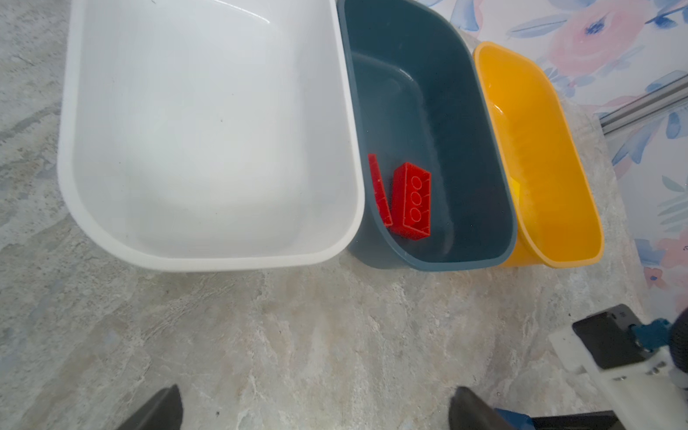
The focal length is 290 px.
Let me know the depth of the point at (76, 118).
12.7 cm

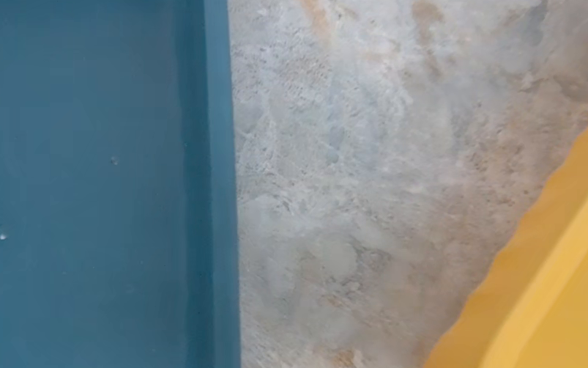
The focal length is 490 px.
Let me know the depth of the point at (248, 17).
19.4 cm

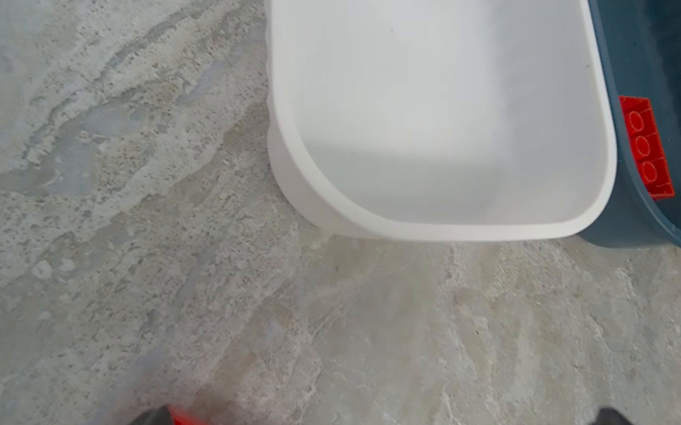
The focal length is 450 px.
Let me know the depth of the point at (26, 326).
17.3 cm

